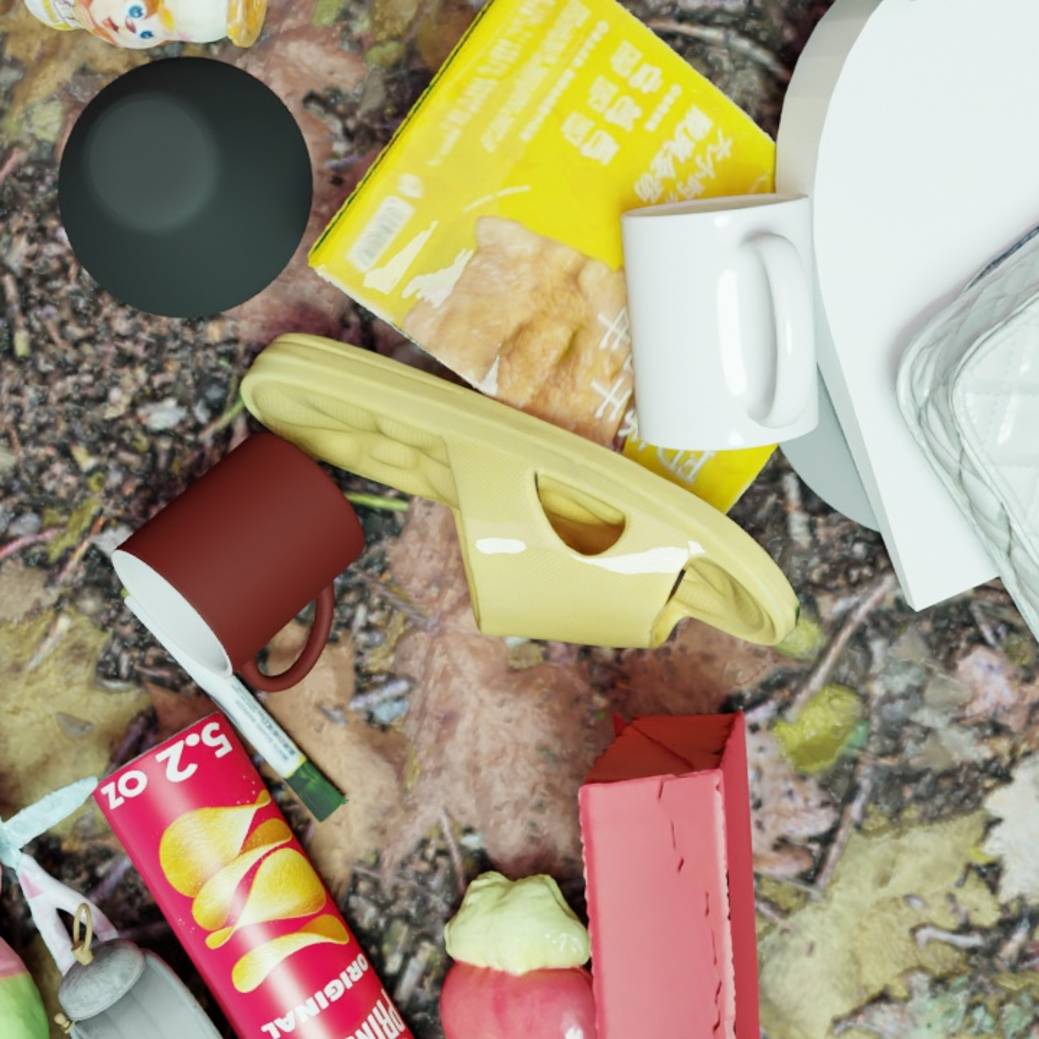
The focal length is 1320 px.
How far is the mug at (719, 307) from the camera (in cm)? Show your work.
Opposite edges: (719, 198), (719, 451)
Actual size ≈ 9.9 cm
Size in the image = 451 - 198 = 253 px
Distance from the camera = focal length × actual size / size in the image = 1320 × 9.9 / 253 = 51.7 cm
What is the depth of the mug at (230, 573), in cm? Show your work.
Opposite edges: (161, 509), (313, 666)
Actual size ≈ 9.7 cm
Size in the image = √((313 - 161)² + (666 - 509)²) = 219 px
Distance from the camera = focal length × actual size / size in the image = 1320 × 9.7 / 219 = 58.5 cm
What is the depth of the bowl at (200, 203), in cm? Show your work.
Opposite edges: (185, 57), (185, 318)
Actual size ≈ 11.9 cm
Size in the image = 318 - 57 = 261 px
Distance from the camera = focal length × actual size / size in the image = 1320 × 11.9 / 261 = 60.2 cm
